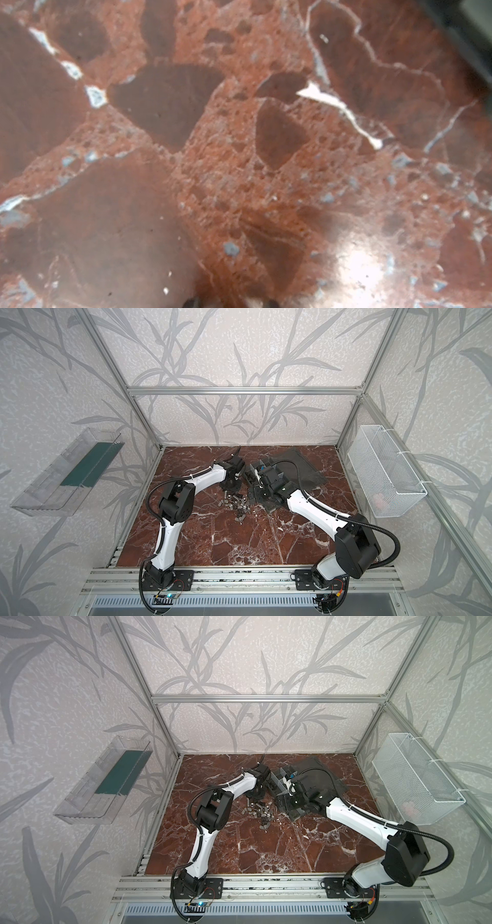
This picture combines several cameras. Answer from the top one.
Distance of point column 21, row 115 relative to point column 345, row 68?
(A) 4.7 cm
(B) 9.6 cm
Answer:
B
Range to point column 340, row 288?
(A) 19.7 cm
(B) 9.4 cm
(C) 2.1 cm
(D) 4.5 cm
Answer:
B
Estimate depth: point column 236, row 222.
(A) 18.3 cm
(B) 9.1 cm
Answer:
B
